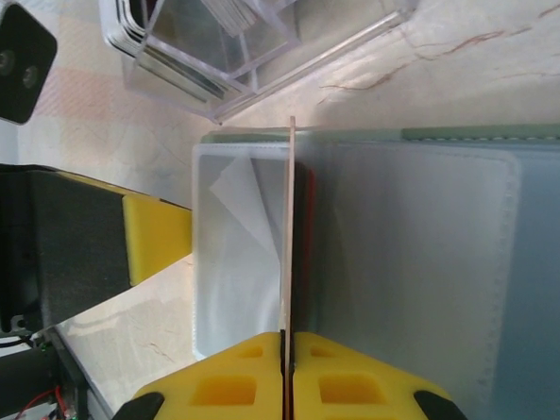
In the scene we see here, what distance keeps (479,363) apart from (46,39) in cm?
19.6

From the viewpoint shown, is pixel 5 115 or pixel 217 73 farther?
pixel 5 115

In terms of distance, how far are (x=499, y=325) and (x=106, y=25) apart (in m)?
0.122

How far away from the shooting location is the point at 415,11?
9.4 centimetres

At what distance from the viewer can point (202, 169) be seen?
15.2cm

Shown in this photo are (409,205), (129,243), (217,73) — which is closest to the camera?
(409,205)

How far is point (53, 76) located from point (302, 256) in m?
0.394

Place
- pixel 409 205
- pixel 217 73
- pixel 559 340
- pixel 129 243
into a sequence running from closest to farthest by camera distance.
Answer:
pixel 559 340 < pixel 409 205 < pixel 217 73 < pixel 129 243

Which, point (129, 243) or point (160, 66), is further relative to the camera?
point (129, 243)

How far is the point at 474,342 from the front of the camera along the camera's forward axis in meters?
0.081

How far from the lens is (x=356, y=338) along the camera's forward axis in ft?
0.342

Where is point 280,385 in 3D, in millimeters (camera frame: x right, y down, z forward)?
(0, 31, 65)

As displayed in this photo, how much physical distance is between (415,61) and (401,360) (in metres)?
0.077

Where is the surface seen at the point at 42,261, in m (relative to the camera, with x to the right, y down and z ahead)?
(-0.086, 0.019, 0.134)

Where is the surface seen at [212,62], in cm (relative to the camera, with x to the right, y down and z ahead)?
(-2.0, -4.5, 11.3)

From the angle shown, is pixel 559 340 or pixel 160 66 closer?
pixel 559 340

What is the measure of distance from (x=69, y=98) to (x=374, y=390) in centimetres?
37.4

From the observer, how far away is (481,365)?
0.080 m

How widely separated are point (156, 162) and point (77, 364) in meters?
0.291

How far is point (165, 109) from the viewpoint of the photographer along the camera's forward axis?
0.200 m

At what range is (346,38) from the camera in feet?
0.361

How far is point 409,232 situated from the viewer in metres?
0.091

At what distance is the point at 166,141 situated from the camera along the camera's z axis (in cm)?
20.1
